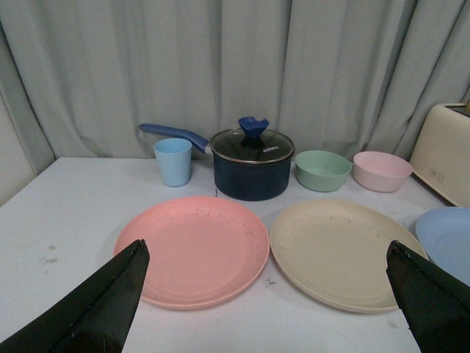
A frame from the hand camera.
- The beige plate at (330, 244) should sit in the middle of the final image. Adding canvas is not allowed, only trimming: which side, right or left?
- left
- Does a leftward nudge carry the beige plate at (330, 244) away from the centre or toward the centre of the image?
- toward the centre
